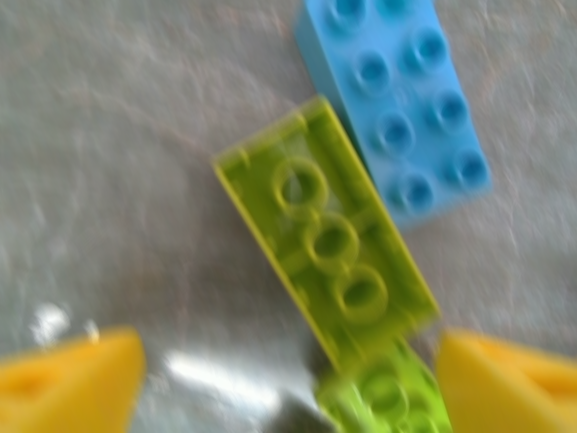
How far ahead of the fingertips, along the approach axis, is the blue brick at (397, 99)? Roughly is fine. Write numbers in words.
one inch
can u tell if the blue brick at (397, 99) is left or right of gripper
right
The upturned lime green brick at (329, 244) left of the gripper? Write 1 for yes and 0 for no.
0
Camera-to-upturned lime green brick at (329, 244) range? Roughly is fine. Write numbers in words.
four inches
